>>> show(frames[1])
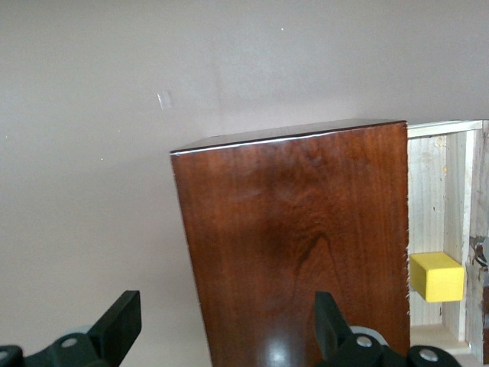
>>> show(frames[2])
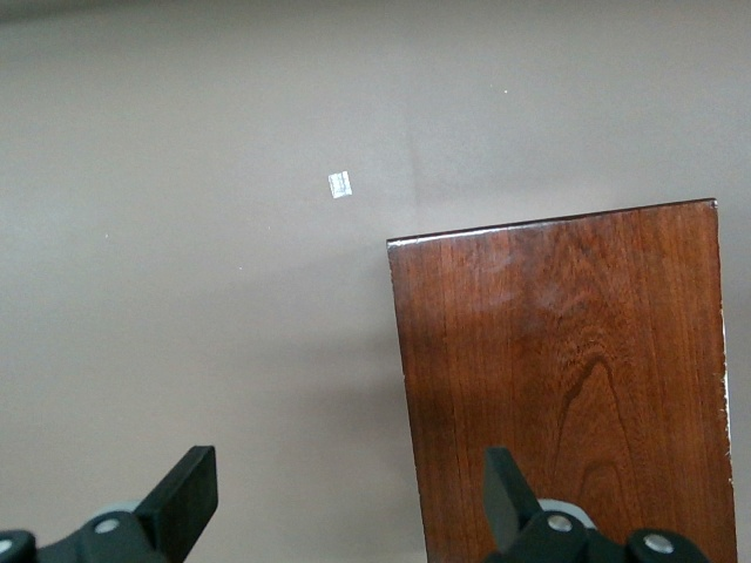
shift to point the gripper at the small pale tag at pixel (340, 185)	left by 3.8 cm, up by 15.1 cm
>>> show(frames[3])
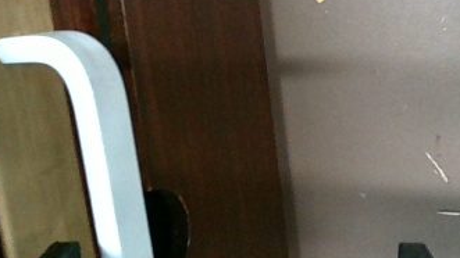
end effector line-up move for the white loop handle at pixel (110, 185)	left by 3.2 cm, up by 3.0 cm
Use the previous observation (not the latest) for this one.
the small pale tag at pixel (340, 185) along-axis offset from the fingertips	41.4 cm
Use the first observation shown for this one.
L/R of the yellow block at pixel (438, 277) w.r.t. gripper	right
